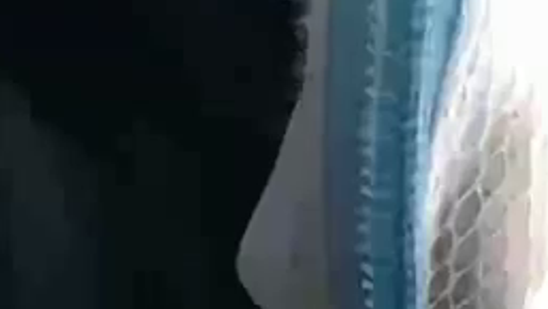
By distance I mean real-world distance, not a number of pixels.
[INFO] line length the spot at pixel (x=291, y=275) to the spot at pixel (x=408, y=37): 1.2 inches
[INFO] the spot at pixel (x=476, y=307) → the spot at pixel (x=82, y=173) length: 6.2 inches
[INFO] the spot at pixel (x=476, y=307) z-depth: 3.0 inches
